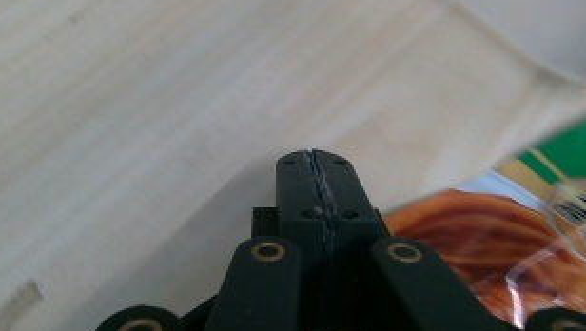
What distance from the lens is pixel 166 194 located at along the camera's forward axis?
0.367 ft

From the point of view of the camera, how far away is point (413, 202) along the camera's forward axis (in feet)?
0.379

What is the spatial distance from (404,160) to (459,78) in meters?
0.034

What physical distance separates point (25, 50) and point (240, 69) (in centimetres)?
6.5

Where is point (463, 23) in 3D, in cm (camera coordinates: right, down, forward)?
(5.5, -4.6, 13.6)

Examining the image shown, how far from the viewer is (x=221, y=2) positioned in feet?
0.425

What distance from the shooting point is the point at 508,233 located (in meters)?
0.098

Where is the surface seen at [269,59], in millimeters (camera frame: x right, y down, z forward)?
(-7, -32, 126)

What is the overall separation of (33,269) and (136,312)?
6.3cm

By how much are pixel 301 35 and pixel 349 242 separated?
7.6cm

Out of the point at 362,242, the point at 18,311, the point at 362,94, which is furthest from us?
the point at 362,94

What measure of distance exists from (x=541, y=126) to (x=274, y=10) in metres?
0.090

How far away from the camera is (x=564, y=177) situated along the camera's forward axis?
12.5 centimetres

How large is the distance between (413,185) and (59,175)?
0.099m

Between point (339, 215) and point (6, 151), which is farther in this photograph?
point (6, 151)

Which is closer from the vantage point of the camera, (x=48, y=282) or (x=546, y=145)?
(x=48, y=282)

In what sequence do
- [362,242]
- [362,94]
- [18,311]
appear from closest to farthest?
1. [362,242]
2. [18,311]
3. [362,94]

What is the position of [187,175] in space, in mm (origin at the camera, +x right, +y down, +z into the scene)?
(-29, 3, 114)

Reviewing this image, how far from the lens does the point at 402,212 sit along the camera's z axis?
0.366 ft

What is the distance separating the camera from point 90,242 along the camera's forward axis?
107mm

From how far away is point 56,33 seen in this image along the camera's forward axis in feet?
0.399

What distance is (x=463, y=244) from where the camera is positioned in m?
0.096

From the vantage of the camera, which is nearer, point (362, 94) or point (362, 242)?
point (362, 242)
